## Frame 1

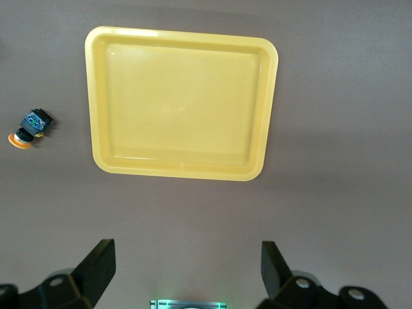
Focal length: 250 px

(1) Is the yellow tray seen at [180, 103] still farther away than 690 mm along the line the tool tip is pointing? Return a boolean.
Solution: False
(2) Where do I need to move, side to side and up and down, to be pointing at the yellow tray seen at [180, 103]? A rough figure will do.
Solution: Shift it 38 mm to the left and 122 mm up.
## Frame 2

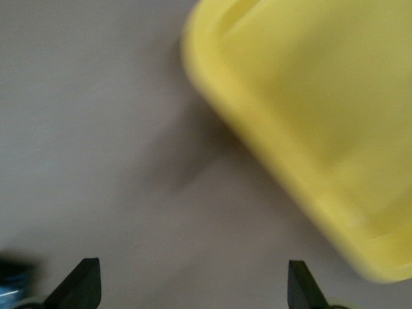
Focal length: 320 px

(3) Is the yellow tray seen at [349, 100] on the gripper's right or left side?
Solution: From what I can see, right.
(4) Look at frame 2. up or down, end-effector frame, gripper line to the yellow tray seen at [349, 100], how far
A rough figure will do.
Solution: You need 88 mm up.
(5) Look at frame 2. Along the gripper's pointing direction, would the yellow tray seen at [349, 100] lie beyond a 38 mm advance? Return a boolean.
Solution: True
